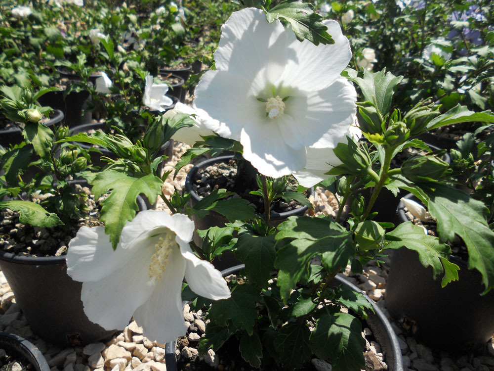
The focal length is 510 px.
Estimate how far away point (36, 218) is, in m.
0.516
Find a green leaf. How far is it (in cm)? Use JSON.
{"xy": [308, 246], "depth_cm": 34.2}
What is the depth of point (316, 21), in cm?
32.8
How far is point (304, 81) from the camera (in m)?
0.357
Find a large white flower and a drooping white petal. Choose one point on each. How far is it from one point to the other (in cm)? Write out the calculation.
Large white flower: at (277, 91), depth ≈ 37.0 cm
Drooping white petal: at (164, 304), depth ≈ 35.8 cm
Gap in the image plane ≈ 17.1 cm
Depth gap = 37.0 − 35.8 = 1.2 cm
Total distance = √(gap in the image plane² + depth gap²) = √(17.1² + 1.2²) = 17.1 cm
